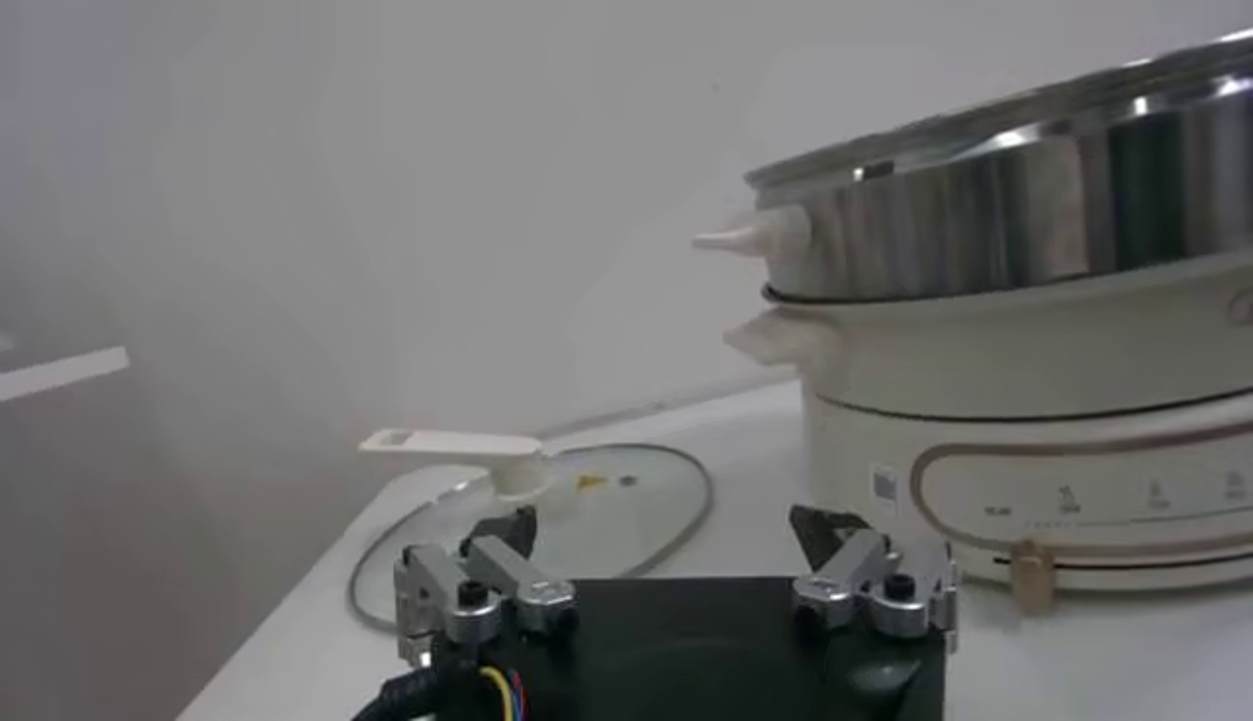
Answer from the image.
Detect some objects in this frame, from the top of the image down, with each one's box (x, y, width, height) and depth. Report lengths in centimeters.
- white electric cooker: [695, 33, 558, 576], 25.8 cm
- stainless steel steamer pot: [748, 33, 505, 271], 22.8 cm
- glass pot lid: [347, 445, 366, 186], 49.0 cm

